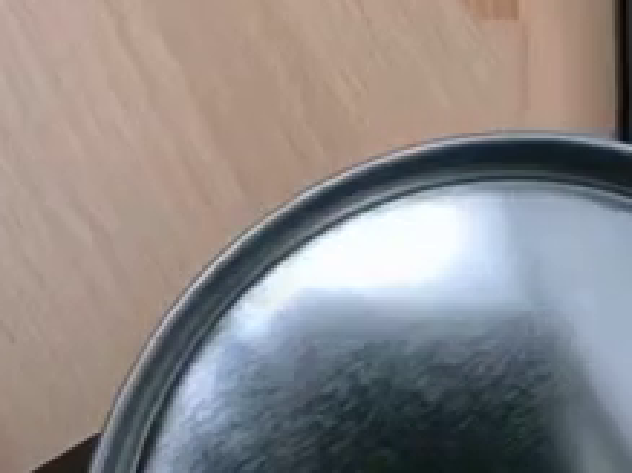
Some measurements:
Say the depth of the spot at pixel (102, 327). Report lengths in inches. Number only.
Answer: 7.0
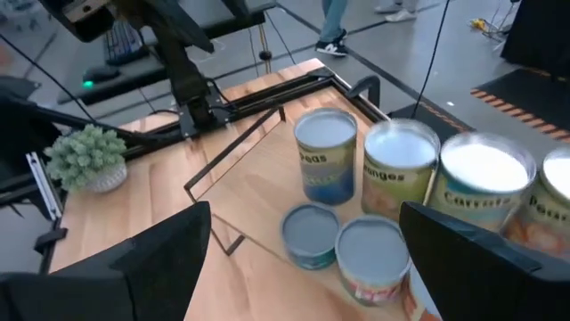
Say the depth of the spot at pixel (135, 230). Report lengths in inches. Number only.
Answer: 22.3
